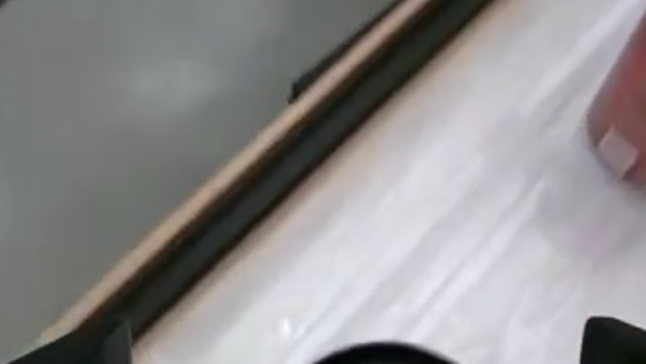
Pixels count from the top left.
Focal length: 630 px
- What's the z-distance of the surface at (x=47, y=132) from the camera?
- About 1349 mm
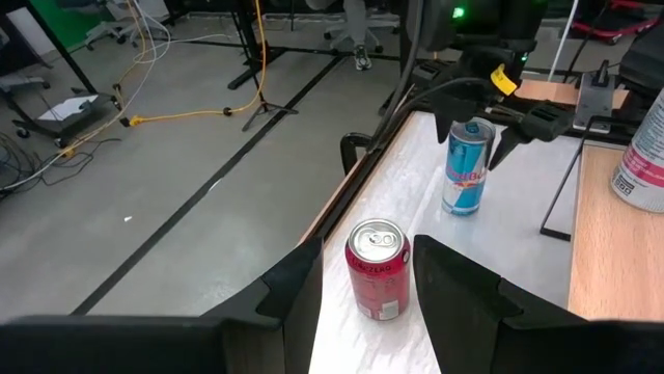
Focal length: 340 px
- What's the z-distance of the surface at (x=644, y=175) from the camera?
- About 258 mm
